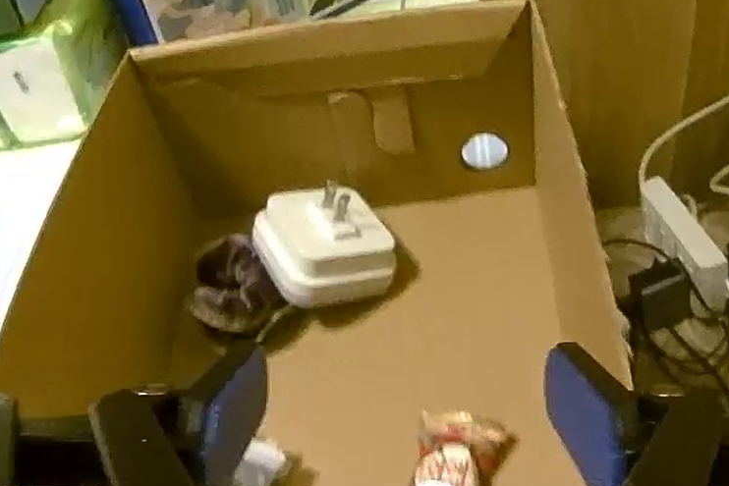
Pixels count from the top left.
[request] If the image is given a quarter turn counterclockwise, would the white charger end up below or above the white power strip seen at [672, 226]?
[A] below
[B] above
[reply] [A]
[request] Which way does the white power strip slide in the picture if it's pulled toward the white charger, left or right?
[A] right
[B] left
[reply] [B]
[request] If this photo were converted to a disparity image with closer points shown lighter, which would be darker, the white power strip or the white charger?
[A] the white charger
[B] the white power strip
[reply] [B]
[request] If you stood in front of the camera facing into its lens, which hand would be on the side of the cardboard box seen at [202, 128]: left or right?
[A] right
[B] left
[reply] [A]
